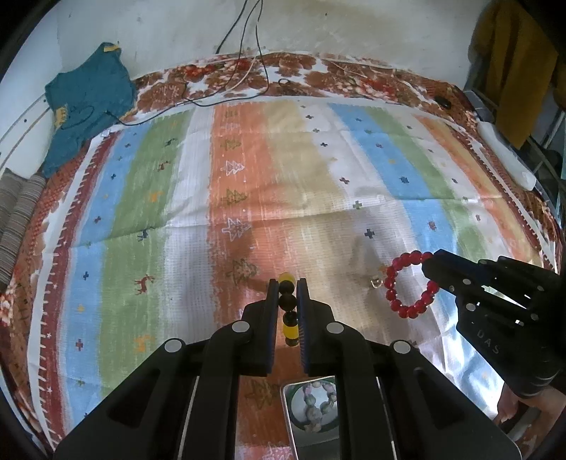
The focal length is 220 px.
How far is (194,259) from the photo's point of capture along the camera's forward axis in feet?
0.881

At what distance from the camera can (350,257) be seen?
0.950 feet

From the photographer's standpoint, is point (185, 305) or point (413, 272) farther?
point (413, 272)

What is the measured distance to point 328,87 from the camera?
2.012 ft

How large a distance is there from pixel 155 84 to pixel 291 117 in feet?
1.882

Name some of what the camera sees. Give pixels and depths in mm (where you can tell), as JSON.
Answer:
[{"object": "yellow-and-dark bead bracelet", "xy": [287, 301]}, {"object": "pale bead bracelet", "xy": [315, 403]}, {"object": "striped cloth", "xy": [300, 169], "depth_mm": 374}, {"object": "metal tray", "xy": [288, 418], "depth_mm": 131}, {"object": "teal garment", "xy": [87, 102]}]

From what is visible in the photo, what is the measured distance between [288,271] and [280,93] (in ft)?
1.816

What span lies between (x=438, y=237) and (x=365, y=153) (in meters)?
0.229

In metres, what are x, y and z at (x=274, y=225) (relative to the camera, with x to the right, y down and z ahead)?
(-0.017, -0.011, 0.309)

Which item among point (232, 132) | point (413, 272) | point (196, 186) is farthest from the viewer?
point (232, 132)

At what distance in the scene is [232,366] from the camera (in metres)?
0.060

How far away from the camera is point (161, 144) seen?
1.309 ft

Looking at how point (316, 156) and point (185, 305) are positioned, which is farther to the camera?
point (316, 156)

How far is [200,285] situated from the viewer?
25.0 cm

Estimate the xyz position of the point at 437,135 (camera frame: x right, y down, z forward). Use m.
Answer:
(0.508, -0.330, 0.548)

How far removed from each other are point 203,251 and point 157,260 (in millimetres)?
71

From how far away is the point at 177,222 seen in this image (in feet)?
0.966

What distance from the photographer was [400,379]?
5.1 cm
